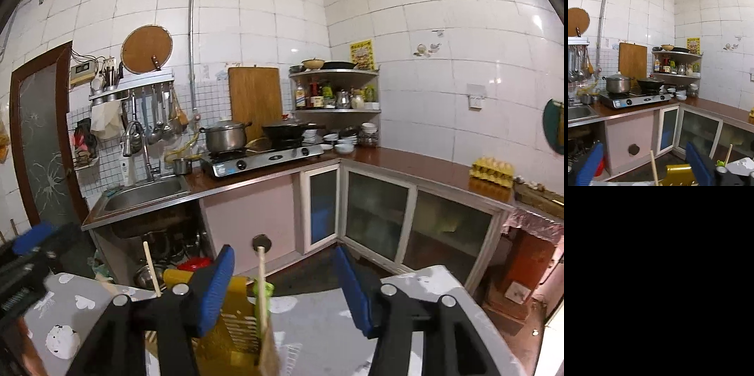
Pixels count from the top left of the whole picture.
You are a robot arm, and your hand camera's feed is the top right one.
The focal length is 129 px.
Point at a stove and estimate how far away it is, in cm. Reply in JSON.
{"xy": [637, 99], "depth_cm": 116.8}
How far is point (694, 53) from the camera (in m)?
1.767
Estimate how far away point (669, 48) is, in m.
1.595
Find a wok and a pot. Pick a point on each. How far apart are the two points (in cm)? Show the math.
Wok: pixel (650, 83), depth ≈ 136.0 cm
Pot: pixel (618, 84), depth ≈ 114.2 cm
Gap in the image plane ≈ 31.0 cm
Depth gap = 136.0 − 114.2 = 21.8 cm
Straight-line distance = √(gap in the image plane² + depth gap²) = √(31.0² + 21.8²) = 37.9 cm
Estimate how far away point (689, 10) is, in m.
1.594
